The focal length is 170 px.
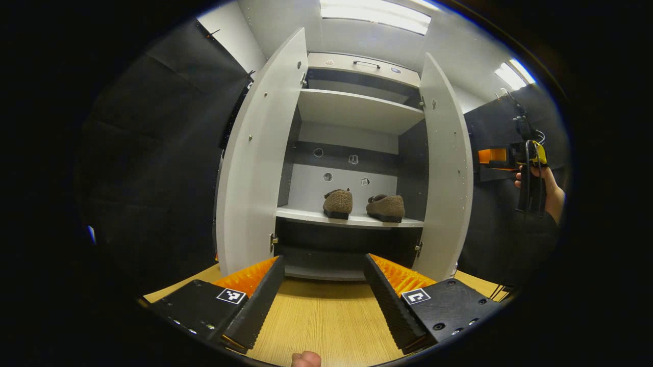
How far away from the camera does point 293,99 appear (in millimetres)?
423

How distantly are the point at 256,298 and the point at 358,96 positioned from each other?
57.0 centimetres

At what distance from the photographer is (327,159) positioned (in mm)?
678

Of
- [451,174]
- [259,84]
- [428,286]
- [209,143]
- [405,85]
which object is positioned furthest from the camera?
[209,143]

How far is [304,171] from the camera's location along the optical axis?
2.224 ft

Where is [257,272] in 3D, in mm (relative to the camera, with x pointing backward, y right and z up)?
(-108, -55, -80)

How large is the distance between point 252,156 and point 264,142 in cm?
5.7

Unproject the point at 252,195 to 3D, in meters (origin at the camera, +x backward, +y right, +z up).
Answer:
(-0.271, -0.130, -0.018)

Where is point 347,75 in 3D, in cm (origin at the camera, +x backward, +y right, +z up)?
(-46.4, 7.9, 46.5)

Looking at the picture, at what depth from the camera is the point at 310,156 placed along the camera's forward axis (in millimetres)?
679

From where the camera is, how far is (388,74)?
43.4cm

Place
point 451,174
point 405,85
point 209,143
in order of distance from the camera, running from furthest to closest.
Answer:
point 209,143 → point 405,85 → point 451,174

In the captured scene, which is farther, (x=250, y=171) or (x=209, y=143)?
(x=209, y=143)

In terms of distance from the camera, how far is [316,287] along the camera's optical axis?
48.4 centimetres

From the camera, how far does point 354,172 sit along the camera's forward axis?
678mm

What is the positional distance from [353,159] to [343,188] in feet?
0.476

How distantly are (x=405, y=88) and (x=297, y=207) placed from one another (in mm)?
712

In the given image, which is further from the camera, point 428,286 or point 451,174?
point 451,174

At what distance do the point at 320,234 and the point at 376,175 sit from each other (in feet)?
1.247

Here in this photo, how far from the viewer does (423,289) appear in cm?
6.6

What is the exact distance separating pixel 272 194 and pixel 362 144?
1.541 ft

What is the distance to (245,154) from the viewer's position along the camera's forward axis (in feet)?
0.704

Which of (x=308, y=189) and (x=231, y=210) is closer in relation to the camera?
(x=231, y=210)
